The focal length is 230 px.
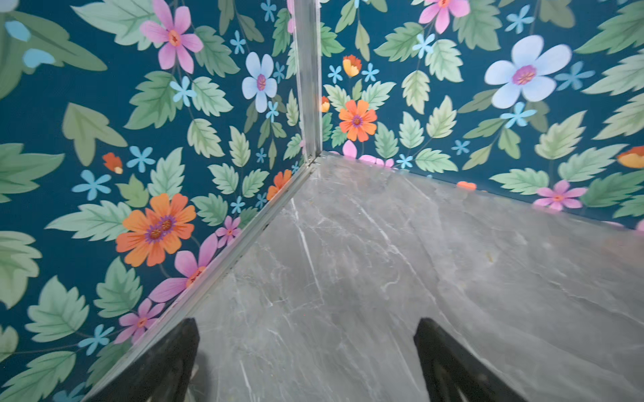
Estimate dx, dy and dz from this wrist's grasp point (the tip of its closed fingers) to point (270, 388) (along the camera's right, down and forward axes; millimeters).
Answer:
(-42, 131, 138)

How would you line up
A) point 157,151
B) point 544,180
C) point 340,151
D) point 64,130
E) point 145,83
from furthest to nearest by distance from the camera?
point 340,151
point 544,180
point 157,151
point 145,83
point 64,130

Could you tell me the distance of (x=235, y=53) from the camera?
1.076 ft

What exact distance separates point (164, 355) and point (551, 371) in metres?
0.35

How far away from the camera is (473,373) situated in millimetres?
69

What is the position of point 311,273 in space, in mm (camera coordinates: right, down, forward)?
(0, 95, 323)

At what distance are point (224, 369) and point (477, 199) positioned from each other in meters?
0.46

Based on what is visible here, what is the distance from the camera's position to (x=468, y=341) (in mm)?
253

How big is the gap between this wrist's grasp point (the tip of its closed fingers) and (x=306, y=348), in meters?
0.19

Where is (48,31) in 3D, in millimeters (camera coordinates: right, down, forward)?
(-208, -128, 178)

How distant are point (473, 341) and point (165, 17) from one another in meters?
0.47

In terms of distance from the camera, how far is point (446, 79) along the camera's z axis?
379mm

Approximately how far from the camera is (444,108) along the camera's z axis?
40.1 cm

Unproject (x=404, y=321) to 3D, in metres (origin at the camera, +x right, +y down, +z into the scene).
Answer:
(0.112, 0.135, 0.271)

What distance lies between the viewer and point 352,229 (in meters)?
0.38

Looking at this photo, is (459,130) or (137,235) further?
(459,130)

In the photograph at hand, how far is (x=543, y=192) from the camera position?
391 millimetres

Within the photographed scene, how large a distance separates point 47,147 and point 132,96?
0.276 feet

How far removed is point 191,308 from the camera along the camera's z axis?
1.028 feet

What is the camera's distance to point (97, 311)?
10.58 inches

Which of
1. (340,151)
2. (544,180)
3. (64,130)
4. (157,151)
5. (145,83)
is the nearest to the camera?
(64,130)

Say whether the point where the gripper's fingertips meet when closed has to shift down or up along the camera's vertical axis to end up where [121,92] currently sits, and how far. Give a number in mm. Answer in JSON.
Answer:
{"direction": "up", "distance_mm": 155}

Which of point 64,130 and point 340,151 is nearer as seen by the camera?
point 64,130

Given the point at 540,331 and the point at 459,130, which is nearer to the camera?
the point at 540,331

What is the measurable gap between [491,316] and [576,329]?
8.7cm

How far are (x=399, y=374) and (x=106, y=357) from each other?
0.36 m

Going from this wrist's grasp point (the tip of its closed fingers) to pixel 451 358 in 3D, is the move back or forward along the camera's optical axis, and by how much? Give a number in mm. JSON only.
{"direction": "back", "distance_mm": 27}
